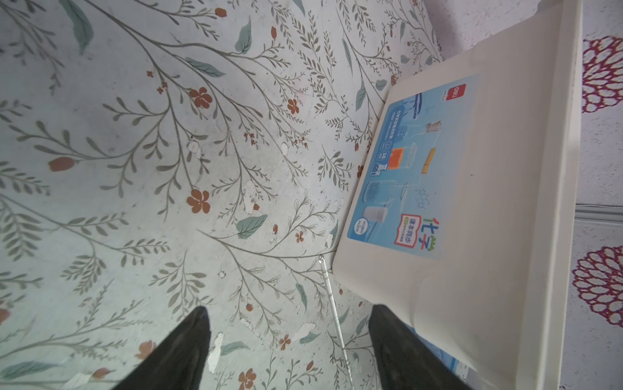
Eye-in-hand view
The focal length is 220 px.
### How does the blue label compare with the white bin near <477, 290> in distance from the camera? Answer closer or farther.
farther

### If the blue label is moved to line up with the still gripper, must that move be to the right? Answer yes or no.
no

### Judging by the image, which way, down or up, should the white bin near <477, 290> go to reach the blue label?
up

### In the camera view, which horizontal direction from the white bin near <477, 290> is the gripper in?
left

